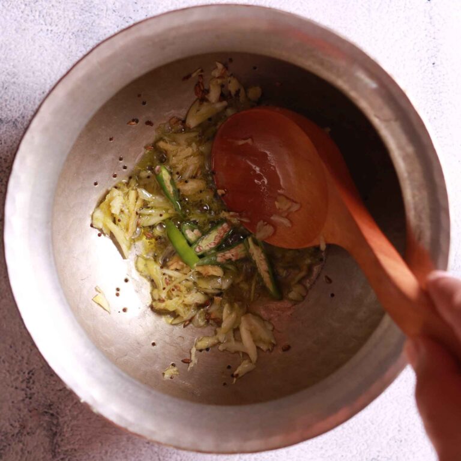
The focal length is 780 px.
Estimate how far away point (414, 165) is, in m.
0.333
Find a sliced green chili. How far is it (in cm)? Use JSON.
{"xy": [263, 265], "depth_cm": 40.1}
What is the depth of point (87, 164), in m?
0.365
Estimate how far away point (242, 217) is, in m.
0.400
